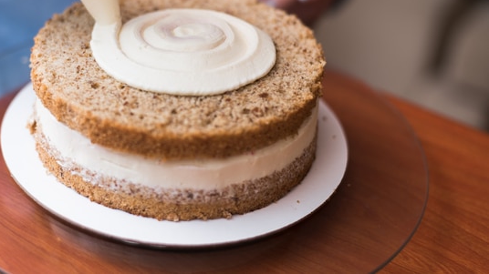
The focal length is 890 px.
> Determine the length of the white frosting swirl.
~119 mm
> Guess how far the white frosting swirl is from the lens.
~564 mm
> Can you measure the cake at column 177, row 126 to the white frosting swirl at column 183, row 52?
~65 mm
